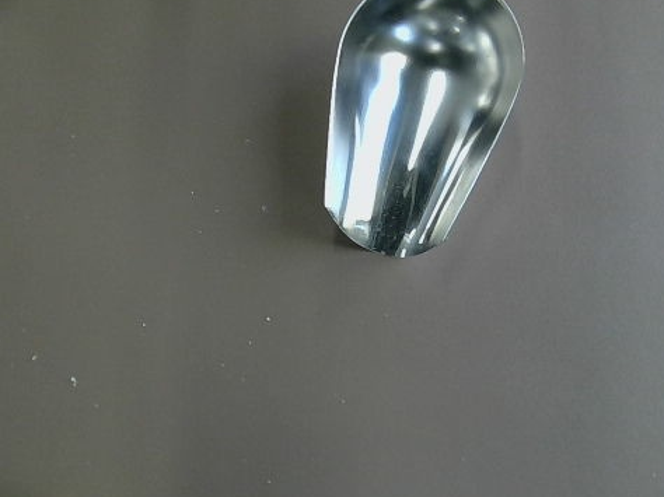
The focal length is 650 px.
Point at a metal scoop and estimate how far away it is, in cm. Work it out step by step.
Pixel: (427, 77)
Edge pixels: (336, 62), (505, 118)
Size in the image = sqrt((505 - 336)**2 + (118 - 62)**2) = 178 px
Actual size ~ 9.4 cm
Distance = focal length * actual size / size in the image = 650 * 9.4 / 178 = 34.3 cm
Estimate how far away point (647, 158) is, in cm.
36.0
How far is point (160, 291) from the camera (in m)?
0.364
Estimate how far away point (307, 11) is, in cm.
39.0
